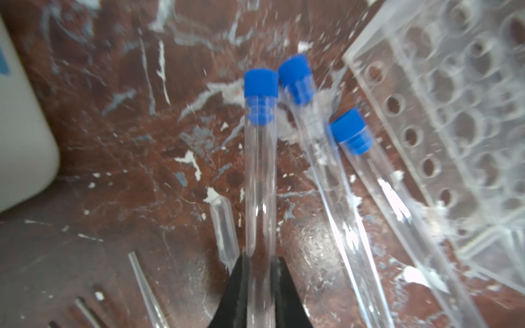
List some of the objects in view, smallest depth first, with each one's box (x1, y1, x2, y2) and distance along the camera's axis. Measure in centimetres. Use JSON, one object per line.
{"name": "small clear plastic tube", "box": [244, 69, 278, 328], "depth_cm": 10.4}
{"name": "small clear plastic tube", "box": [74, 298, 102, 328], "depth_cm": 10.4}
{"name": "small clear plastic tube", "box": [128, 251, 169, 328], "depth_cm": 10.5}
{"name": "small clear plastic tube", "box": [210, 195, 240, 275], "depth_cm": 10.5}
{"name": "small clear plastic tube", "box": [279, 55, 394, 328], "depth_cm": 10.6}
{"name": "small clear plastic tube", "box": [331, 109, 487, 328], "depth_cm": 10.7}

